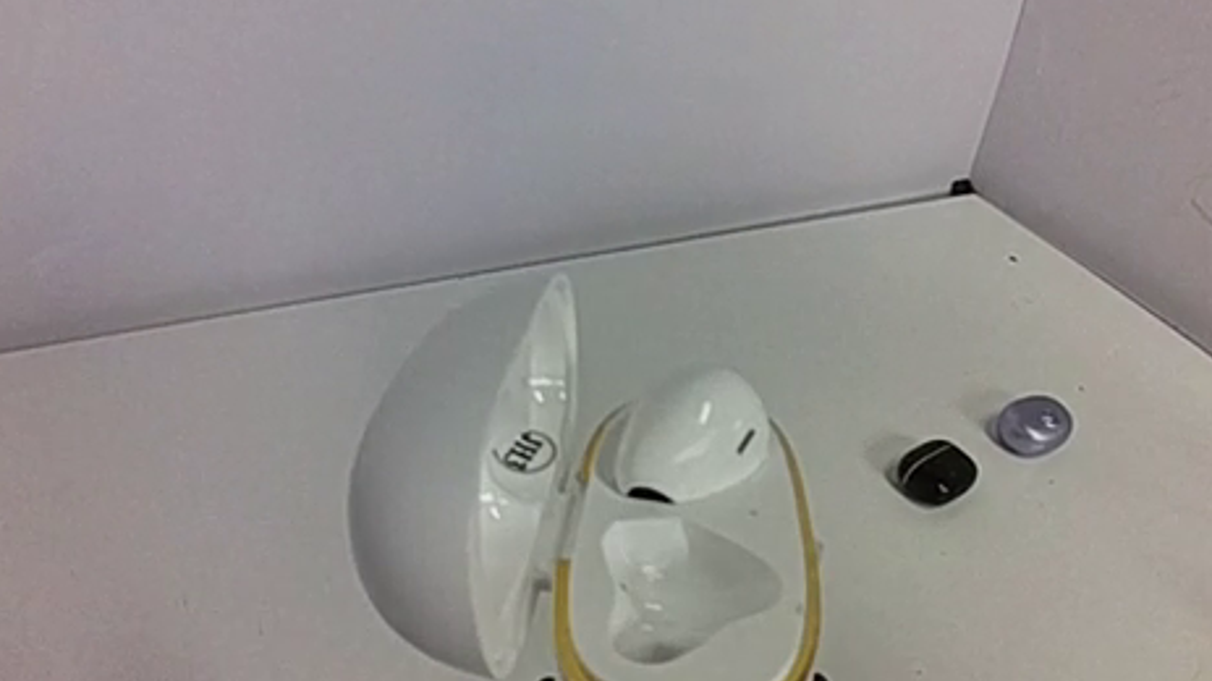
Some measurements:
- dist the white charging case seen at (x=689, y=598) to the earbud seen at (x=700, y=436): 2 cm
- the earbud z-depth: 9 cm
